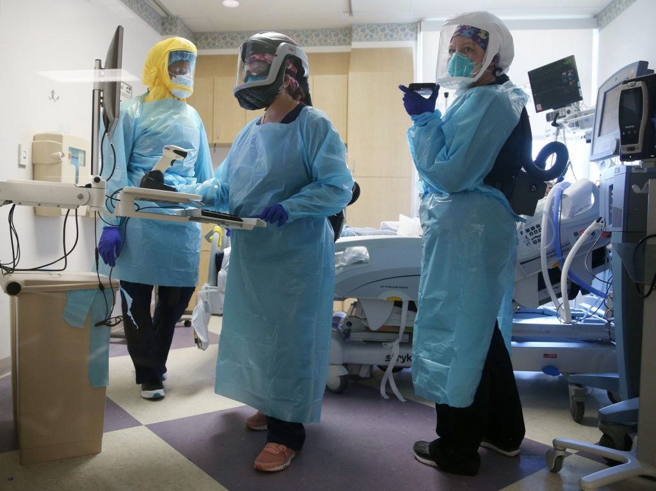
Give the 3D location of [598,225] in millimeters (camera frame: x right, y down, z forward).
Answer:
(1131, -86, 2090)

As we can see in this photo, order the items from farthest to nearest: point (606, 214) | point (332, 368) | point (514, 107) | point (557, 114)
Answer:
point (557, 114)
point (332, 368)
point (606, 214)
point (514, 107)

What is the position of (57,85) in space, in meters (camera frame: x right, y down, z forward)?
(-1.69, -1.00, 3.12)

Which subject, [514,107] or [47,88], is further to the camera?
[47,88]

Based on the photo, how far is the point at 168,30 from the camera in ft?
15.7

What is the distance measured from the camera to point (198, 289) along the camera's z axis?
4.87m

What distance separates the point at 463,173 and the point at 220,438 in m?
1.27

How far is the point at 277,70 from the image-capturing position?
1.66 meters

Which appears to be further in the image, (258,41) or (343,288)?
(343,288)

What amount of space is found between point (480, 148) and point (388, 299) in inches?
42.1

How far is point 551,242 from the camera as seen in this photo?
7.36 feet

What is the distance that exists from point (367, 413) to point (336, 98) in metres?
3.41

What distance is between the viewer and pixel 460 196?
156 cm

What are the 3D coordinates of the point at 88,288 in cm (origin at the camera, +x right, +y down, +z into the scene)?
(-77, 14, 160)

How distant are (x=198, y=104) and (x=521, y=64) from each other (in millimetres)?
3149

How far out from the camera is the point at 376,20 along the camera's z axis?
15.6 feet

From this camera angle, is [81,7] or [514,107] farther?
[81,7]

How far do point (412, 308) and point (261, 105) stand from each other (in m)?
1.29

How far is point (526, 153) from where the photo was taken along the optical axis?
1.61 meters

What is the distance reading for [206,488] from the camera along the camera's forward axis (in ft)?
4.79

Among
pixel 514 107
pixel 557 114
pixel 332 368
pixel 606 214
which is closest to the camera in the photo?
pixel 514 107

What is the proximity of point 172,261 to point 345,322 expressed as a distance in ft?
2.95

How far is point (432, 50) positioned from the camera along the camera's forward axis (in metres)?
4.80
